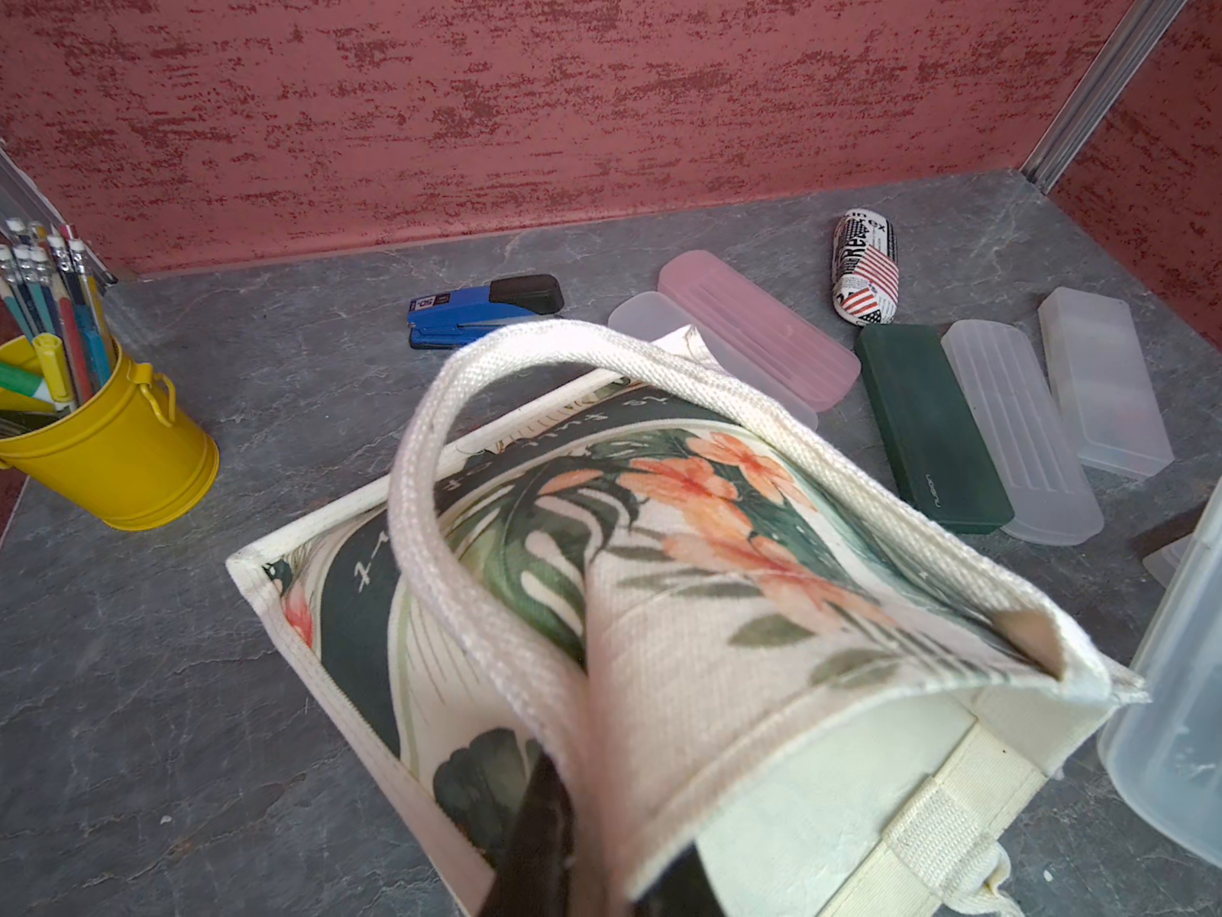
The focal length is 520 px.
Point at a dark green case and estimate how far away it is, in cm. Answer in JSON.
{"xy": [940, 460], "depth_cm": 41.9}
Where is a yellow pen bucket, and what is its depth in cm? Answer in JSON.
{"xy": [125, 456], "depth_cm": 35.2}
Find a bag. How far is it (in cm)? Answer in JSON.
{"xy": [716, 600], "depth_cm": 8.2}
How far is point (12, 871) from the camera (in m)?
0.290
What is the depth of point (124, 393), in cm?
33.8
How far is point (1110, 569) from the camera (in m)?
0.397
